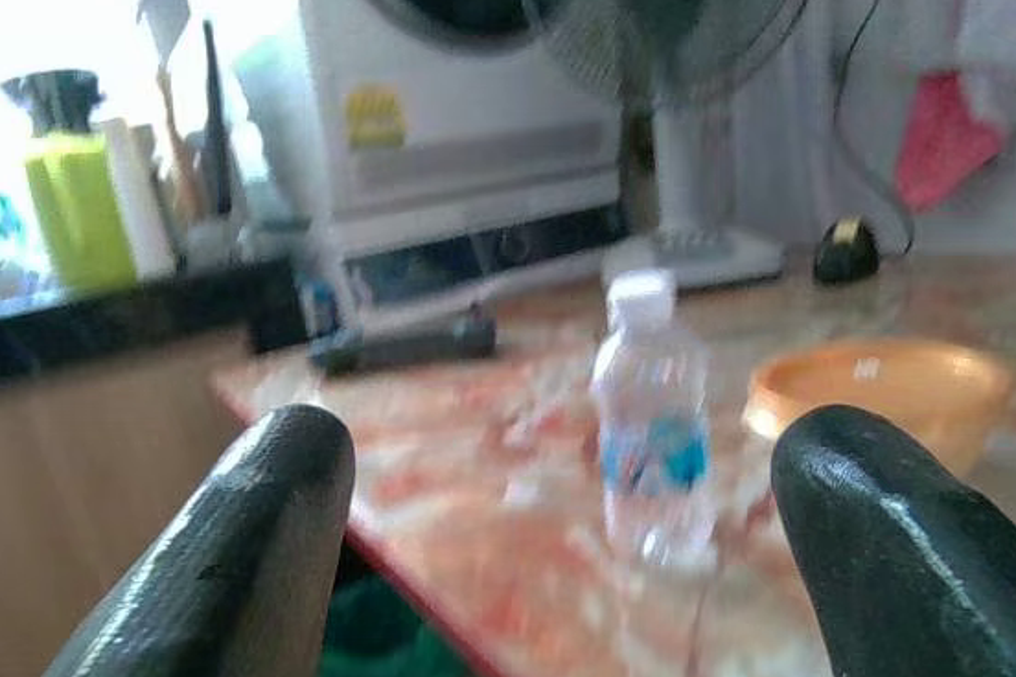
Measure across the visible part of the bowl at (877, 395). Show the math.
Actual span ≈ 12.2 cm
Edge pixels: (753, 373), (1000, 417)
Span in the image = √((1000 - 753)² + (417 - 373)²) = 251 px
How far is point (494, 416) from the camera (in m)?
0.60
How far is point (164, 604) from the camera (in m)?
0.06
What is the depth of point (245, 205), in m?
1.21
